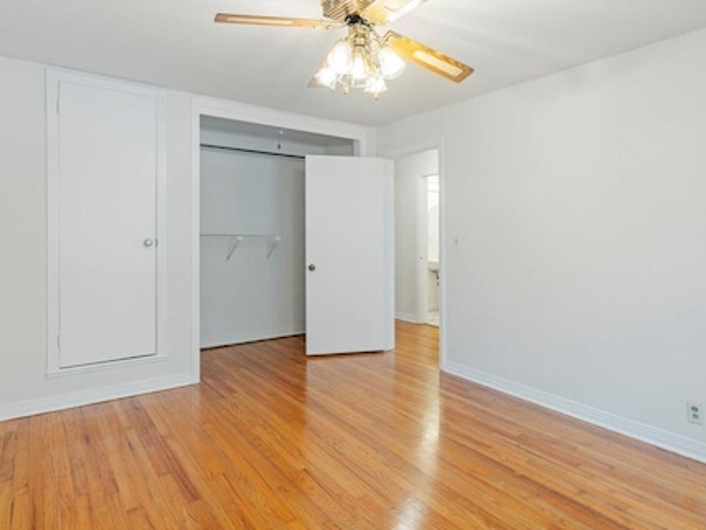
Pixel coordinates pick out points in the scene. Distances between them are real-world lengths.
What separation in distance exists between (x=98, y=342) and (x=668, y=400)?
394 cm

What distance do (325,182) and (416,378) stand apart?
220 centimetres

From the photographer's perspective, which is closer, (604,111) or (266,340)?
(604,111)

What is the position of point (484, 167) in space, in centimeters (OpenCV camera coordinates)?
(113, -83, 359)

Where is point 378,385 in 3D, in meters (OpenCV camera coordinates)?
(0.24, 1.01, 3.70)

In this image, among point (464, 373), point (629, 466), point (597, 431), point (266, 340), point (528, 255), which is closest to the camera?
point (629, 466)

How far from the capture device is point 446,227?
400 centimetres

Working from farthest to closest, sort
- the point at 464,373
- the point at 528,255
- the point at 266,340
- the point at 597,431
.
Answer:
1. the point at 266,340
2. the point at 464,373
3. the point at 528,255
4. the point at 597,431

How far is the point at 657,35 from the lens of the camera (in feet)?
7.70

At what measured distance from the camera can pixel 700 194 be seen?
7.54 feet

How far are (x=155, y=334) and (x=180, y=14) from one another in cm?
241

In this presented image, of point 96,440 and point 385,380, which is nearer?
point 96,440

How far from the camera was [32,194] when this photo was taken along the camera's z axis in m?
3.27

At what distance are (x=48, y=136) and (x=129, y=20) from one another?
4.17 feet

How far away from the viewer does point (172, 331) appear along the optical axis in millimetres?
3814

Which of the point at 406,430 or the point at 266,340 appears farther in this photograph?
the point at 266,340

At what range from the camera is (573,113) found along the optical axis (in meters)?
2.92

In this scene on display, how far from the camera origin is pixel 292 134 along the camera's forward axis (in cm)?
523

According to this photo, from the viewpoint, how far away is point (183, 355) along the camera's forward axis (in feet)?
12.7

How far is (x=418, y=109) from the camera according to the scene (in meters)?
4.07

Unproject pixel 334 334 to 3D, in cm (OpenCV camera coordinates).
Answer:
(-17, 73, 469)

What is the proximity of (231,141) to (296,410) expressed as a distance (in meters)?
3.23

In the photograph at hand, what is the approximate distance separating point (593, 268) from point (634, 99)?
111cm
